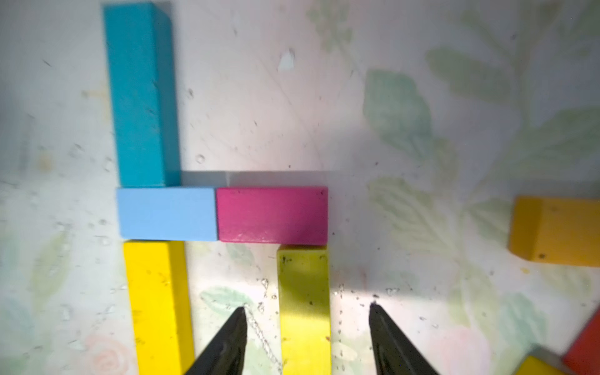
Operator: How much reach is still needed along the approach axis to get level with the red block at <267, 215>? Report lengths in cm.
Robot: Around 3.3 cm.
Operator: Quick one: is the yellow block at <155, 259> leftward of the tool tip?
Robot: Yes.
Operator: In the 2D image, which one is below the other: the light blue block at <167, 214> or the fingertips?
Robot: The fingertips.
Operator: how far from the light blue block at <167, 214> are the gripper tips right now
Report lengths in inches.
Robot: Around 3.6 in.
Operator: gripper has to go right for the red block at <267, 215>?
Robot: No.
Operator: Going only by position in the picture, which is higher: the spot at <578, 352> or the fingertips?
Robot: The fingertips.
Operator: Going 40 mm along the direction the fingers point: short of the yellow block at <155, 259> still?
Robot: No.
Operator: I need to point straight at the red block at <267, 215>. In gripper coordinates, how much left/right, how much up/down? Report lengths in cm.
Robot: Left 2.2 cm, up 2.7 cm.
